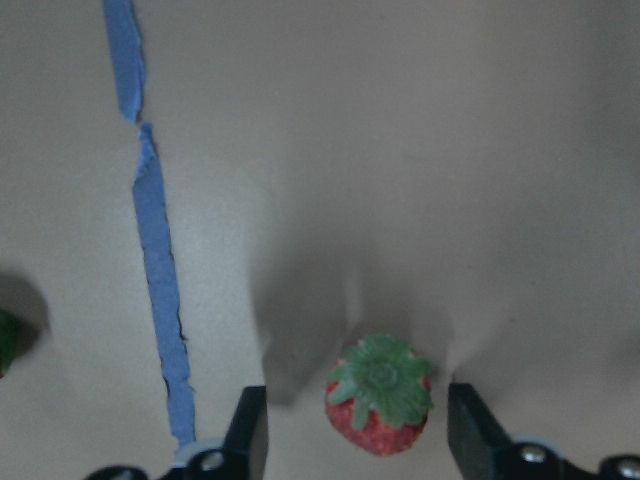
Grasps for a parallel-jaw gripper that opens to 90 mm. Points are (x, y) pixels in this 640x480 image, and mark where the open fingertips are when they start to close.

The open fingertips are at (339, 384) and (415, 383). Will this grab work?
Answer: No

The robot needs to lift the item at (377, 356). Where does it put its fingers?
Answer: [[291, 393], [465, 375]]

